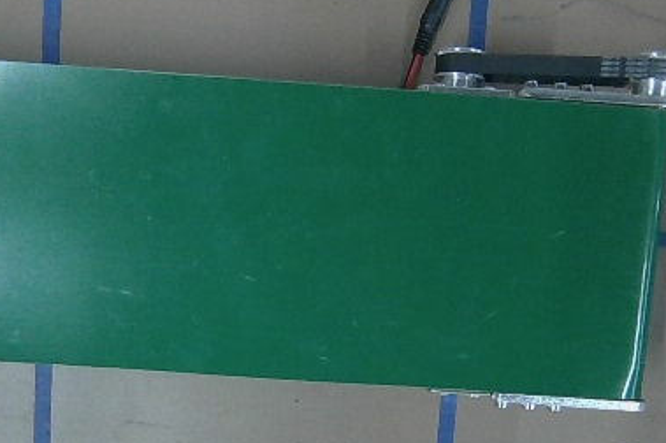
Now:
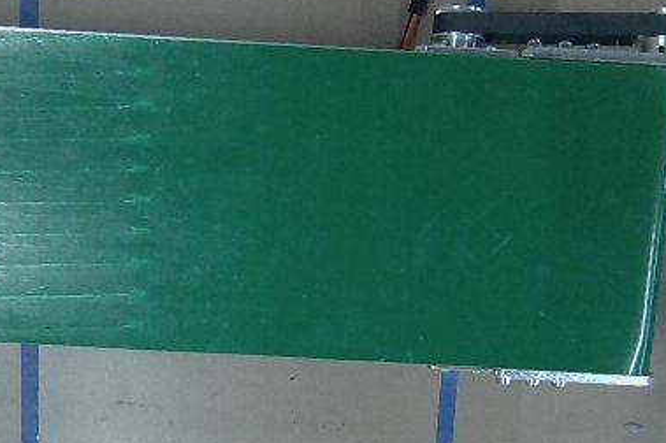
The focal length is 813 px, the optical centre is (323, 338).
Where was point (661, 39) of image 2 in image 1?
[651, 81]
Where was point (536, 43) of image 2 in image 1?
[533, 83]
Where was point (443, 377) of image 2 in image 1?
[442, 400]
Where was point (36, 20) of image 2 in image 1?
[57, 55]
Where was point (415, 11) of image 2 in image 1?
[418, 52]
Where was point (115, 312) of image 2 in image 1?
[129, 333]
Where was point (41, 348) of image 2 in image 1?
[54, 369]
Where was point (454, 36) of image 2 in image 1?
[455, 76]
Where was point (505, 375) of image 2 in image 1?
[502, 399]
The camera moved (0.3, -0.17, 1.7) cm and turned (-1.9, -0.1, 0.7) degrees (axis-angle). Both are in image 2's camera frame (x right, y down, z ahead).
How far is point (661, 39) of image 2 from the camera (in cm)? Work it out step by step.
Same point in image 1: (651, 81)
Lens distortion: small
Without the rotation = (651, 81) rotated by (1.9, 0.1, -0.7) degrees = (653, 47)
Shift in x = 653 − 661 = -8 px, too small to triangulate
Depth ≈ 40.4 cm
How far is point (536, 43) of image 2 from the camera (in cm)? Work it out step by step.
Same point in image 1: (533, 83)
Lens distortion: small
Without the rotation = (533, 83) rotated by (1.9, 0.1, -0.7) degrees = (534, 50)
Shift in y = 50 − 43 = 7 px, too small to triangulate
Depth ≈ 41.2 cm
